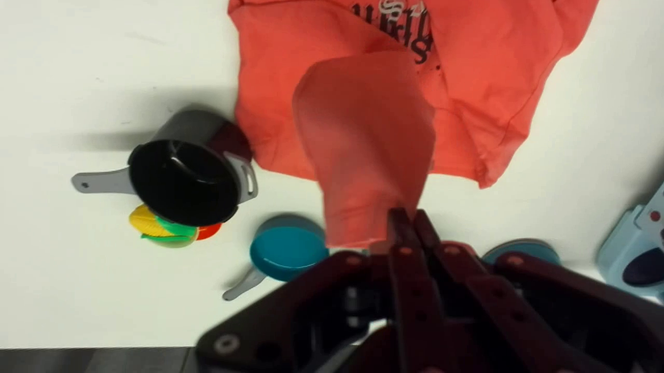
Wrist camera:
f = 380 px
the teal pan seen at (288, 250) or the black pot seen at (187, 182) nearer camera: The black pot.
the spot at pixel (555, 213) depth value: 21.1 inches.
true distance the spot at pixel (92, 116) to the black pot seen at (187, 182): 5.1 inches.
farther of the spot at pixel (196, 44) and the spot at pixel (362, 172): The spot at pixel (196, 44).
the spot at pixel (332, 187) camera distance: 6.8 inches.
